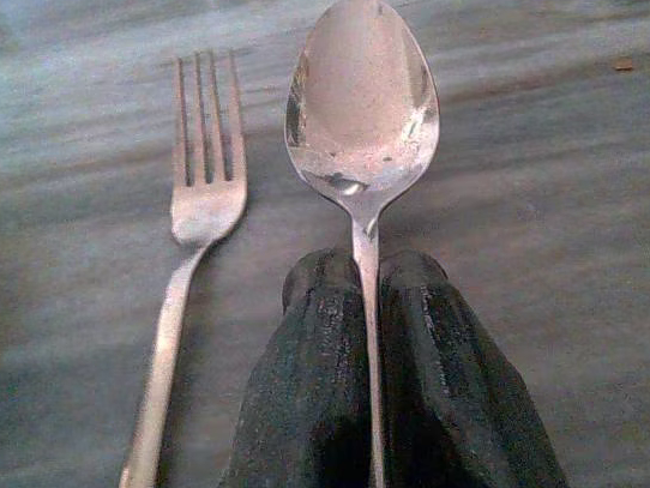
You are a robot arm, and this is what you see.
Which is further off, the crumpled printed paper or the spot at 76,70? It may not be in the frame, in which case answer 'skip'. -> skip
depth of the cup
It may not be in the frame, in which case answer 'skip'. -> skip
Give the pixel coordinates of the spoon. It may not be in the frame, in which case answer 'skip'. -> 362,92
